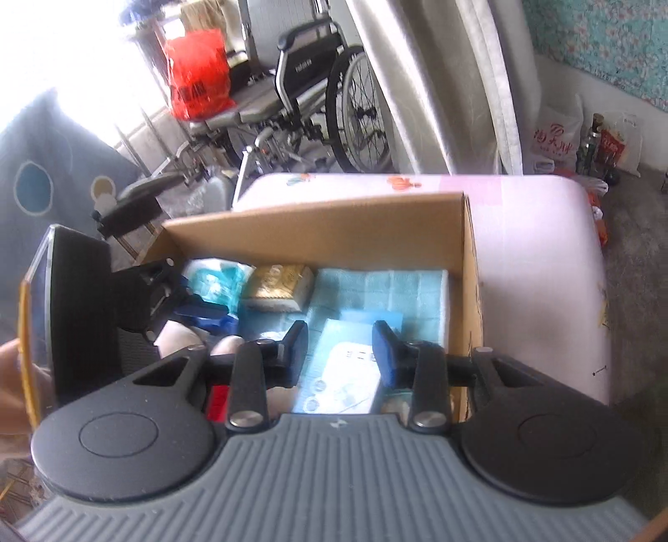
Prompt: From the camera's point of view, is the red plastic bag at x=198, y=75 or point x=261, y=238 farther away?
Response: red plastic bag at x=198, y=75

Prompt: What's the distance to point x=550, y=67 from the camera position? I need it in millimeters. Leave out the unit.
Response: 873

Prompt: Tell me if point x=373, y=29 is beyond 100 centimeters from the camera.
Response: No

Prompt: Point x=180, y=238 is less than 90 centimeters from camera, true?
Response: Yes

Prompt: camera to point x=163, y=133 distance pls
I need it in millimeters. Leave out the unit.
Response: 1340

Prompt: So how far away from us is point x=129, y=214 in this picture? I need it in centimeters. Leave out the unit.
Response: 79.0

